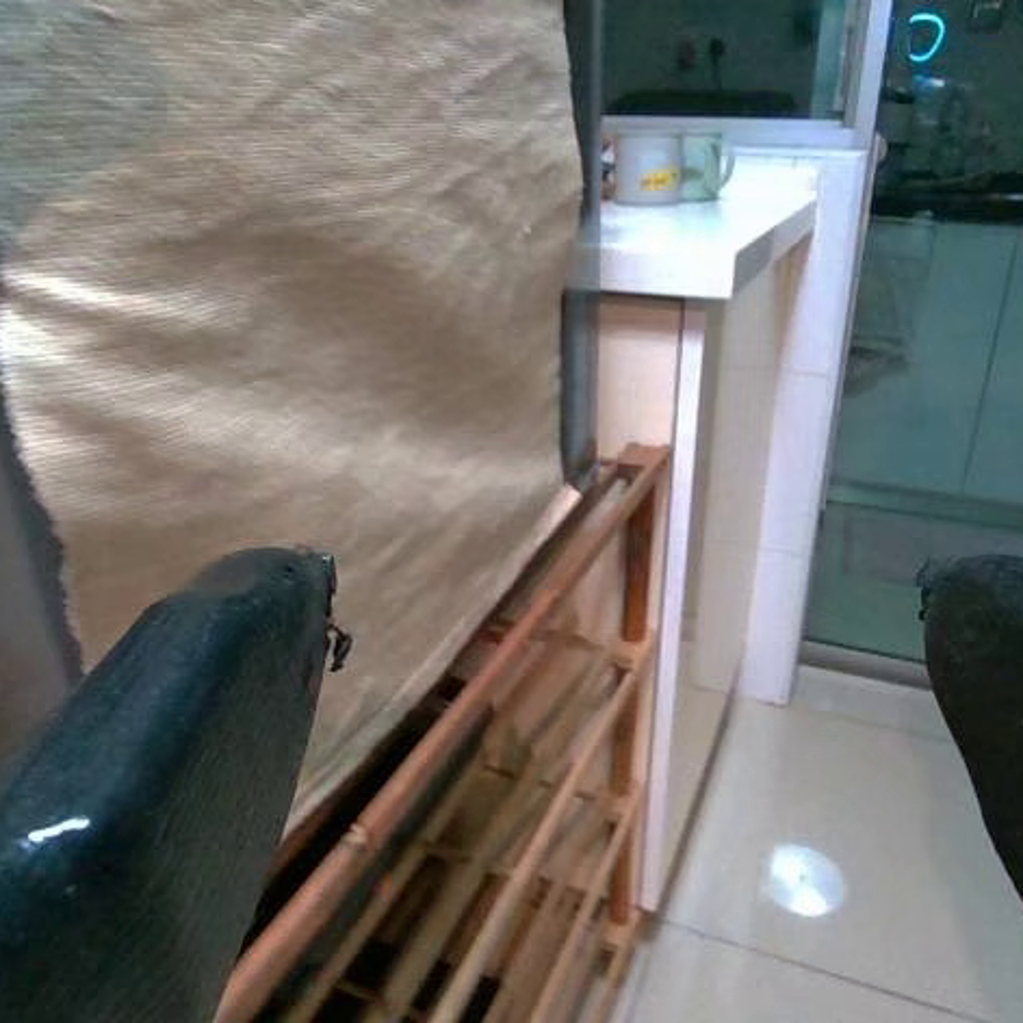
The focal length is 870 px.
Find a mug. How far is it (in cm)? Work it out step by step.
Location: (644, 157)
Edge pixels: (616, 169), (681, 169)
Size in the image = 681 - 616 = 65 px
True size ≈ 7.1 cm
Depth = focal length · true size / size in the image = 870 · 7.1 / 65 = 95.0 cm
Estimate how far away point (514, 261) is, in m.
0.403
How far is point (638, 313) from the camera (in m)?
0.681
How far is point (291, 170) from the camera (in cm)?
25.4
